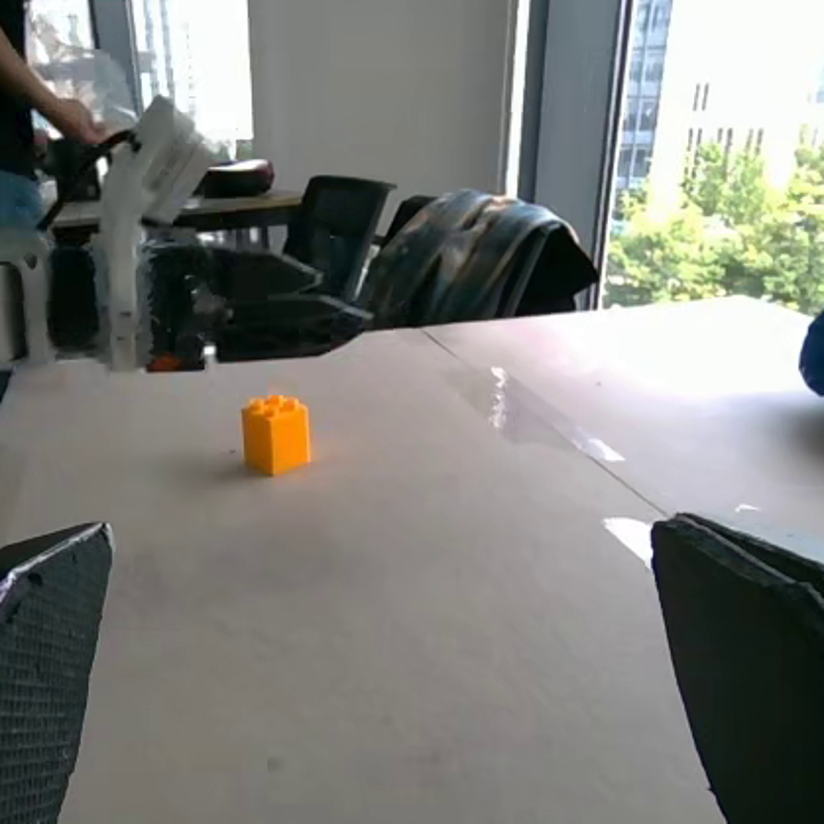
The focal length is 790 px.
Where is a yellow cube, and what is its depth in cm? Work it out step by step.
Position in the image: (274, 431)
Edges: (274, 395), (278, 474)
Apparent size = sqrt((278 - 274)**2 + (474 - 395)**2) = 79 px
True size ~ 4.9 cm
Distance from the camera = focal length * true size / apparent size = 790 * 4.9 / 79 = 49.0 cm
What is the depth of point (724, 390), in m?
0.580
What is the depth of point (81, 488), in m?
0.483
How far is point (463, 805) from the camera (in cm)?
25.9
